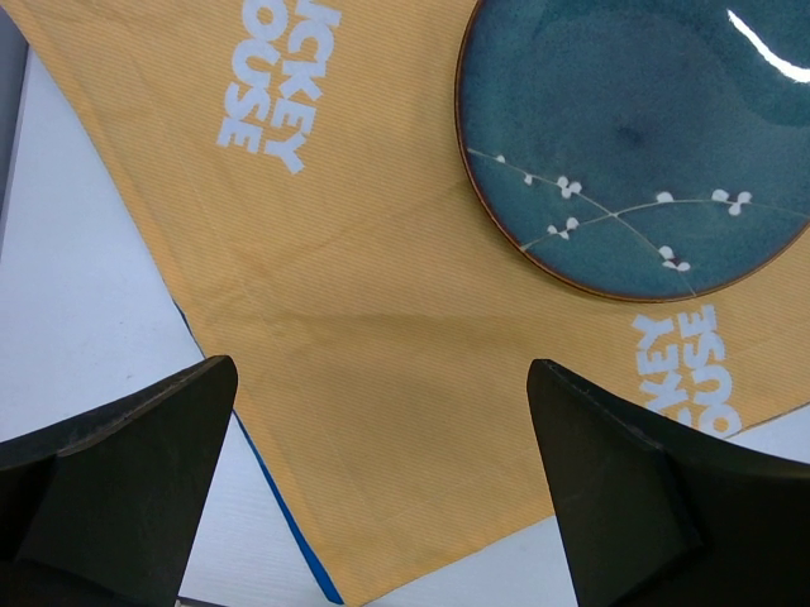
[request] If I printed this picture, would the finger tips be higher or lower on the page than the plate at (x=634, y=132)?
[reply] lower
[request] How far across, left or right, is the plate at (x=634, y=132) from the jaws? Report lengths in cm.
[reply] right: 13.7cm
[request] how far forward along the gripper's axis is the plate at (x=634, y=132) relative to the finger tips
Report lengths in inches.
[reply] 6.9in
